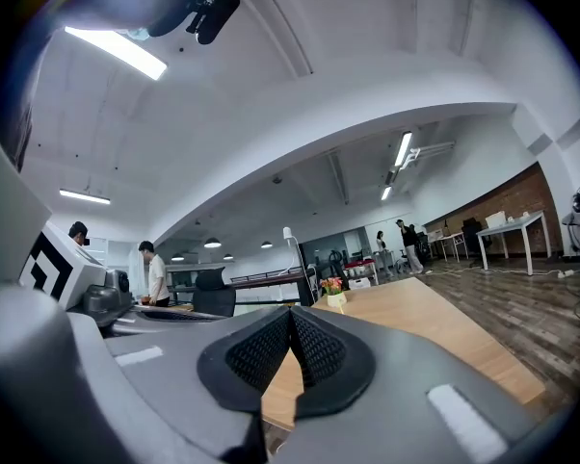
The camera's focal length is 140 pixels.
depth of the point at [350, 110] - 1.17 meters
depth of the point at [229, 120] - 1.75 meters
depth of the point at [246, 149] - 1.69 meters
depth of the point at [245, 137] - 1.71 meters
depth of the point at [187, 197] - 2.16 meters
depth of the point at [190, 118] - 1.56 meters
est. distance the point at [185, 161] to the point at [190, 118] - 0.82 meters
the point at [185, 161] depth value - 2.15 meters
